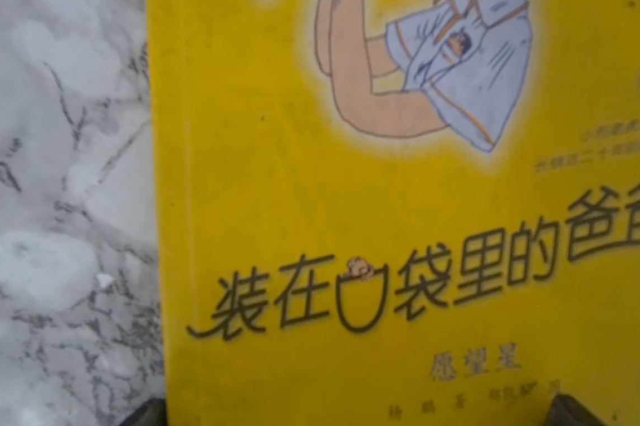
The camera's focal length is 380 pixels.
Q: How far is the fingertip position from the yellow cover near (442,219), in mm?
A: 51
